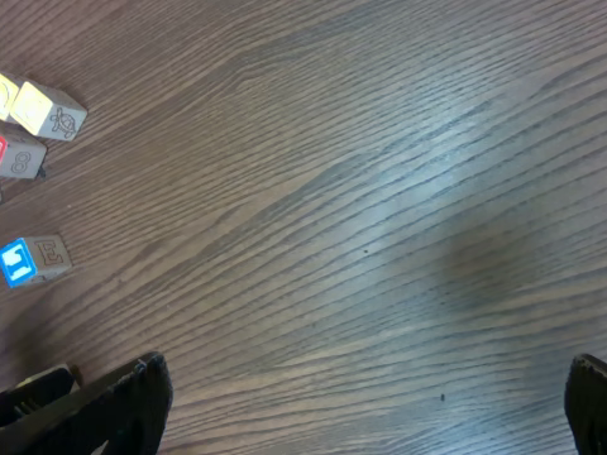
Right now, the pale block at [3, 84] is 14.5 inches from the gripper tips.
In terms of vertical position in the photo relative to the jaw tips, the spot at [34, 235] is further up.
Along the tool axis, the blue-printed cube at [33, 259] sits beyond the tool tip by 7.7 inches.
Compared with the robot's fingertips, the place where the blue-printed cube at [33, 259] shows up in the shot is higher.
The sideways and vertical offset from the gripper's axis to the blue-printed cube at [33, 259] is 9.9 inches left and 3.1 inches down.
